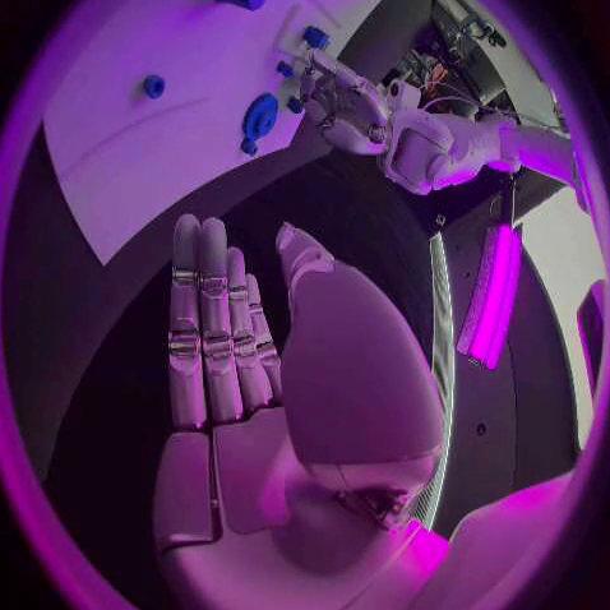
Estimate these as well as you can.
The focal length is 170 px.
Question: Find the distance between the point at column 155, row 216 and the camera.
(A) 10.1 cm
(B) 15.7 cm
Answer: B

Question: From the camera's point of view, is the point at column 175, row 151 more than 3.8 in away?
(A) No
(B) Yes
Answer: B

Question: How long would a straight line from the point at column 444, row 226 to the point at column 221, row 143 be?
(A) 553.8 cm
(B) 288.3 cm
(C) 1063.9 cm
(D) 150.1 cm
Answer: B

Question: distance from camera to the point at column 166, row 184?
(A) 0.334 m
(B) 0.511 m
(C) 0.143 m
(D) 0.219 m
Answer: C

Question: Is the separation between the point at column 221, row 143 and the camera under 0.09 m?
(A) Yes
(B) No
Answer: B

